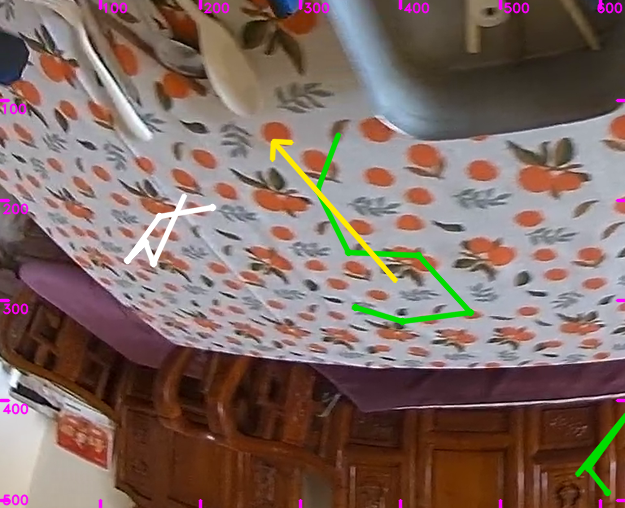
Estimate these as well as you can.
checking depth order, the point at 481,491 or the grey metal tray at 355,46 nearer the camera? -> The grey metal tray at 355,46 is closer to the camera.
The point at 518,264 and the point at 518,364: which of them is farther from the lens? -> the point at 518,364
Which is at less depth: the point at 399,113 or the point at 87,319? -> the point at 399,113
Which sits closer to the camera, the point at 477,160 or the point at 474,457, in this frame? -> The point at 477,160, by the look of it.
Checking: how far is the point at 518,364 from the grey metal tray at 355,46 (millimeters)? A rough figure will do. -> They're about 509 millimeters apart.
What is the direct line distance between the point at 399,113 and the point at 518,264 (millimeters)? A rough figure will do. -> 225 millimeters
